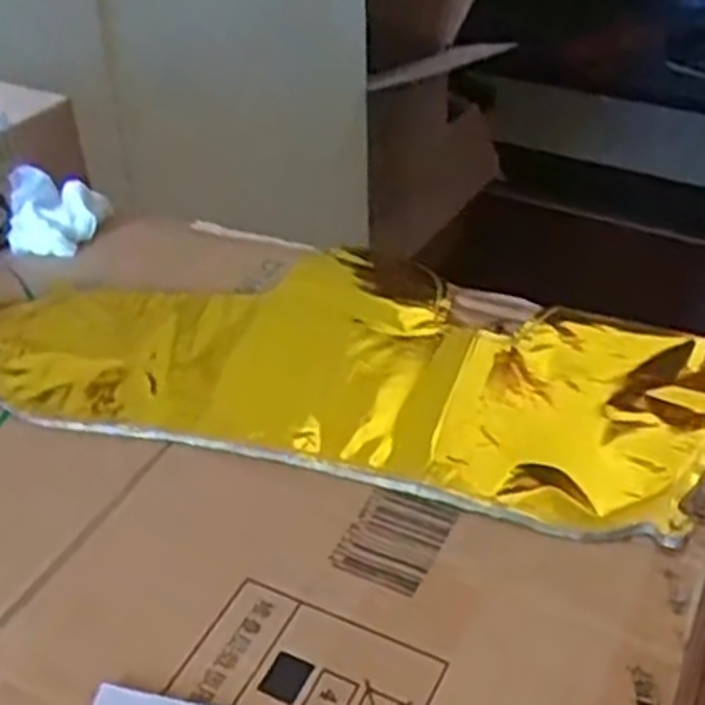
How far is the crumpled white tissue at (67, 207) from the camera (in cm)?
60.6
